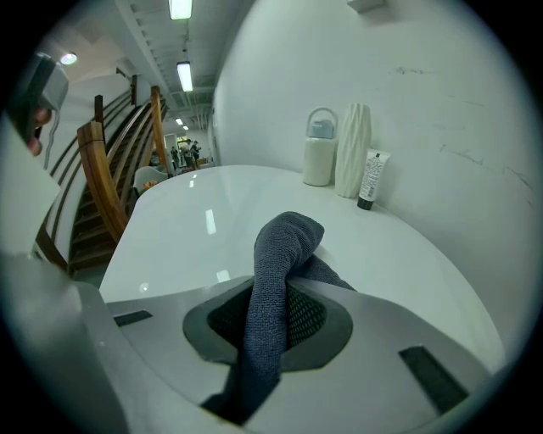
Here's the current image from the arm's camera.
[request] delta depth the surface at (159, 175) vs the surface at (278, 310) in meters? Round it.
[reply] 1.11 metres
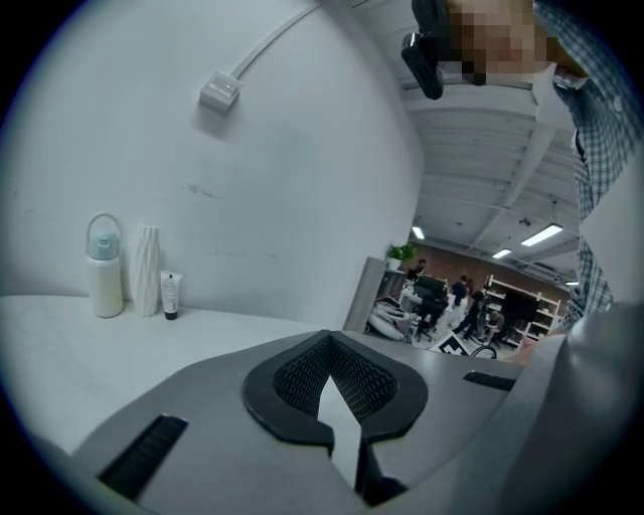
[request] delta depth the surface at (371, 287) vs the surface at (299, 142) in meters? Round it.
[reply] 0.54 metres
